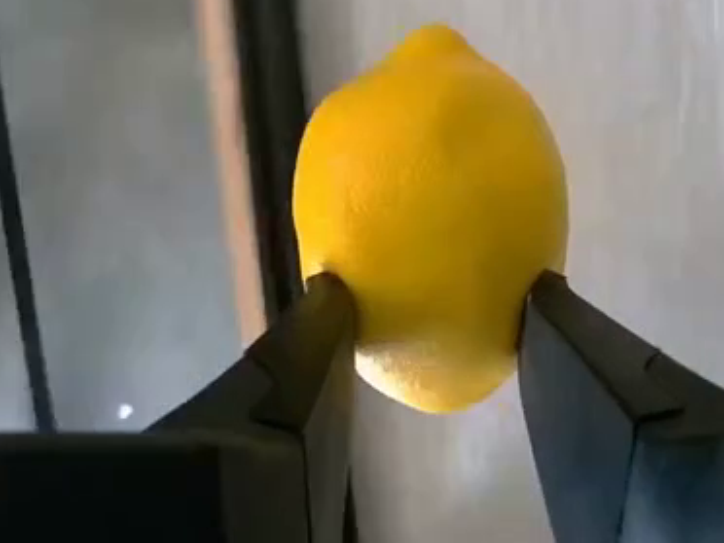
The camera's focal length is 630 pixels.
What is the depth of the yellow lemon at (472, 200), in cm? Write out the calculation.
Real span ≈ 4.2 cm
Endpoints: (338, 276), (557, 154)
Span in pixels = sqrt((557 - 338)^2 + (276 - 154)^2) = 251 px
Depth = focal length * real span / span in pixels = 630 * 4.2 / 251 = 10.5 cm
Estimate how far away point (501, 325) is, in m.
0.101
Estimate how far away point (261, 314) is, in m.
0.228
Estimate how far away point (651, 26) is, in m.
0.182
